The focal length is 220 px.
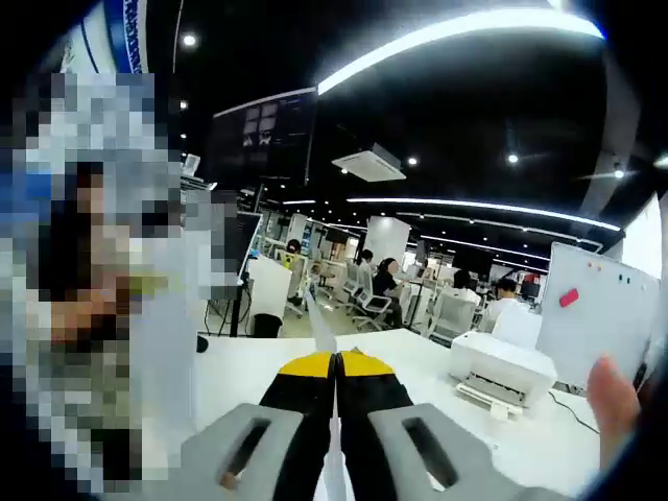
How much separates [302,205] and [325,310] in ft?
9.364

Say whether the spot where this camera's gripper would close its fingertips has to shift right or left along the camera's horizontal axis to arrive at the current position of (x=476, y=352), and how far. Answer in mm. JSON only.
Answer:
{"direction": "right", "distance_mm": 444}

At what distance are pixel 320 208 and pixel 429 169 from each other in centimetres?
288.3

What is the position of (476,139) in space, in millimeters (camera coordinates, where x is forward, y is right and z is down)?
(2144, 1844, -1496)

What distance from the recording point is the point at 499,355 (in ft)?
1.635

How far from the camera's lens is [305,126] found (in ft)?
2.065

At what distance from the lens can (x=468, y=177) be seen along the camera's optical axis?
3112 mm

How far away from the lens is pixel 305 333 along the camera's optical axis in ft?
8.452

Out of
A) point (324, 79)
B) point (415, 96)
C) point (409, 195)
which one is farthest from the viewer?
point (409, 195)

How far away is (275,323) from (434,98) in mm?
2939

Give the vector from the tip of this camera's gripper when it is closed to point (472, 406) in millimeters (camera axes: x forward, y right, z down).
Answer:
(296, 384, 386)

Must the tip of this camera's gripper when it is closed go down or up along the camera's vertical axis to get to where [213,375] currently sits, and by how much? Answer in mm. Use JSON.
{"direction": "down", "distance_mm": 219}

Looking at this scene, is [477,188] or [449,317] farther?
[477,188]

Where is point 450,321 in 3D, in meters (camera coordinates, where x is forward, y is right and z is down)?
(2.200, 1.326, 0.789)

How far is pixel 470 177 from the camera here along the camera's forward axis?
121.72 inches

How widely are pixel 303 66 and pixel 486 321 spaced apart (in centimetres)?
297.6

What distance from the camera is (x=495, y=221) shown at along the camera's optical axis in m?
4.315

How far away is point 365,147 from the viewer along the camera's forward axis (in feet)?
9.584

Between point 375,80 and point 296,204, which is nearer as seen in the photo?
point 375,80

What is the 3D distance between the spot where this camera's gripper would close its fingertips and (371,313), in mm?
3534

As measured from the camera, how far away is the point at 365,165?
330.6 centimetres

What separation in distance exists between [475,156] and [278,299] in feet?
10.578

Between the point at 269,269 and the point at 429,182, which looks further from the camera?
the point at 429,182

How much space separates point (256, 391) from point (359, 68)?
6.868ft

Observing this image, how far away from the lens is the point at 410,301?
367.5 centimetres

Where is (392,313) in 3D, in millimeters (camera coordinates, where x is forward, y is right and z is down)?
(3239, 892, 931)

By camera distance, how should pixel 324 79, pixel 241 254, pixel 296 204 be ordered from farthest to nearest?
1. pixel 296 204
2. pixel 324 79
3. pixel 241 254
